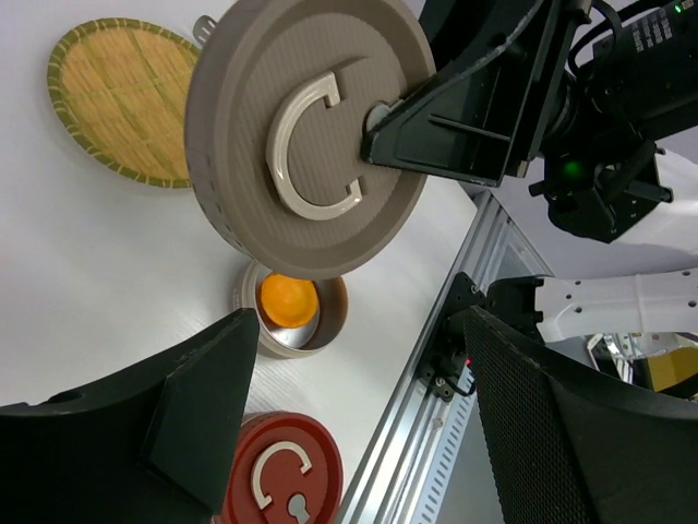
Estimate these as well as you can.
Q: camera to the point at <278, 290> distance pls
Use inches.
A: Approximately 16.9in
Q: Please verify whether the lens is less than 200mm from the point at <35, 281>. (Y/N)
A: N
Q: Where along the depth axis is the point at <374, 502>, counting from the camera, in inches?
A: Approximately 18.5in
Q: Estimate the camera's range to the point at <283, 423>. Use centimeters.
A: Approximately 36.6cm
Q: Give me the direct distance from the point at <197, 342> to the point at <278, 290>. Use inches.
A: Approximately 12.7in
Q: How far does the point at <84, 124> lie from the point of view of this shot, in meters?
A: Approximately 0.368m
